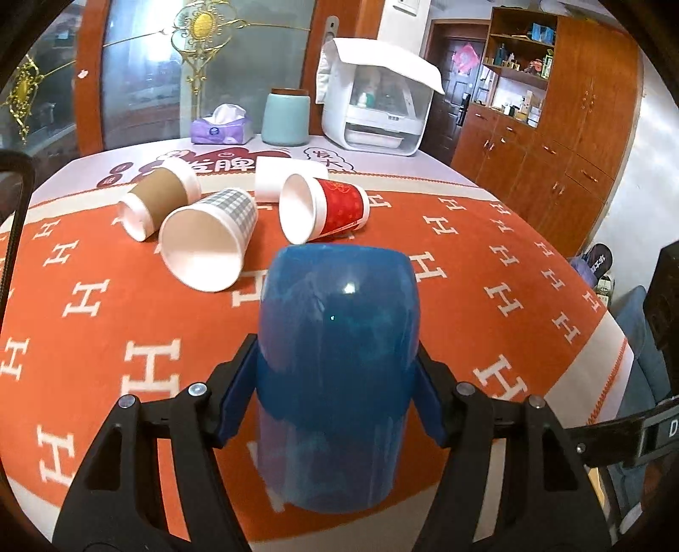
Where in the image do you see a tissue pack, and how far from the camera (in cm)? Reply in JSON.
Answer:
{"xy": [223, 127], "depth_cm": 50.2}

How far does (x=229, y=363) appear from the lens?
0.089 m

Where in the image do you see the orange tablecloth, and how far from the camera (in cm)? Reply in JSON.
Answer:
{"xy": [487, 263], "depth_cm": 31.3}

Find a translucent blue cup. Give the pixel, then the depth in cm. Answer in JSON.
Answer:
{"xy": [337, 369], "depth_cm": 7.8}

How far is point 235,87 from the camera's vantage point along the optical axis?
585 millimetres

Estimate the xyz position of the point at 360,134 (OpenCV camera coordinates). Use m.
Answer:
(0.067, -0.333, 0.592)

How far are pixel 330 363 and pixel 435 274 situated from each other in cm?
22.8

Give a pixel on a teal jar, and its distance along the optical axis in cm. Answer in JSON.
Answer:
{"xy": [285, 116], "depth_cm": 51.8}

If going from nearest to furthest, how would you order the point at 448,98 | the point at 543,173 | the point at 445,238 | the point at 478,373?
1. the point at 478,373
2. the point at 445,238
3. the point at 543,173
4. the point at 448,98

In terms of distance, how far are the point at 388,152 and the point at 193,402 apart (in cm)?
71.4

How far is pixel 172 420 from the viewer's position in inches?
2.17

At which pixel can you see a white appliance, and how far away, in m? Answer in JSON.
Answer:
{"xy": [377, 98], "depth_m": 0.550}

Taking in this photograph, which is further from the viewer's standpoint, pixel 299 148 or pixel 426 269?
pixel 299 148

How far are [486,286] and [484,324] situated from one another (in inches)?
2.64

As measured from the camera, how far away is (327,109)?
60.5 cm

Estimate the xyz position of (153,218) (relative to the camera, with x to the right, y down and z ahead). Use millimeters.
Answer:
(-186, -51, 221)

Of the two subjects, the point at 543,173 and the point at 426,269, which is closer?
the point at 426,269

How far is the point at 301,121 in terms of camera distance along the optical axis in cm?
54.6

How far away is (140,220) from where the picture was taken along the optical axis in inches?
8.20

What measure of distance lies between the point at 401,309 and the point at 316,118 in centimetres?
74.7

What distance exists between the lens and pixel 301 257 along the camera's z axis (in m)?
0.090

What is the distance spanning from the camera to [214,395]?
0.235 ft
